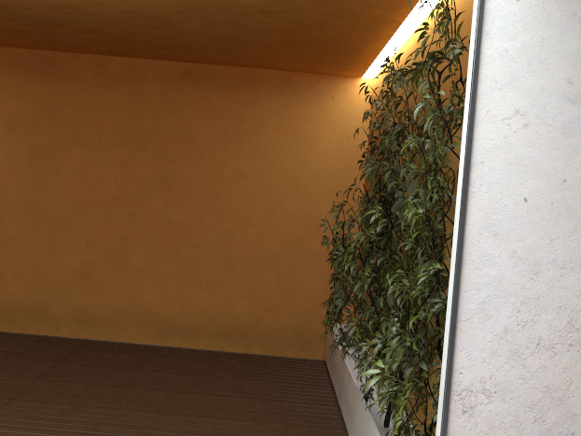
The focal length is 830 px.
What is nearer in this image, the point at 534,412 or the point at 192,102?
the point at 534,412

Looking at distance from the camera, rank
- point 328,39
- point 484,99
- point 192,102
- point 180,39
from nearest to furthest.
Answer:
point 484,99, point 328,39, point 180,39, point 192,102

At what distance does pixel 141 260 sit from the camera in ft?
28.6

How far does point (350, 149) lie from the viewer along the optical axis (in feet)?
28.6

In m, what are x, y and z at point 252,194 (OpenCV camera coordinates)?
(-0.41, -0.25, 8.72)

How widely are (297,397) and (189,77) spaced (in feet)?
11.8

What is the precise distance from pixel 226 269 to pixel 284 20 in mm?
3326

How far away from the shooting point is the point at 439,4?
3.41 m

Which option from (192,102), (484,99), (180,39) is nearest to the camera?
(484,99)

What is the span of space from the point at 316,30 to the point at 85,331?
4236 mm

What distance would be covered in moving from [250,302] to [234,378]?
1.39 meters

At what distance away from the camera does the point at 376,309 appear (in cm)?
444

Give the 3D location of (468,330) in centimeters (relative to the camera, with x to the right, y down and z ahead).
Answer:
(65, 41, 305)

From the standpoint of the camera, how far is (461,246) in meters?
3.03

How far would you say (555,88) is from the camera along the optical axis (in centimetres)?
303

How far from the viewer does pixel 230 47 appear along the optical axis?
296 inches

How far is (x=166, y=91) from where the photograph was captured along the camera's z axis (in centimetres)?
867

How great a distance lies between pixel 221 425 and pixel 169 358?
7.40ft

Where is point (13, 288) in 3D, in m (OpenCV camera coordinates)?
(-2.93, 0.74, 8.69)

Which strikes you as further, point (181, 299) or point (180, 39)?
point (181, 299)

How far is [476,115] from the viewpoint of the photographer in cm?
302

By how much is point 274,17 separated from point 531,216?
354 centimetres

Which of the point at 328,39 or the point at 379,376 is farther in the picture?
the point at 328,39
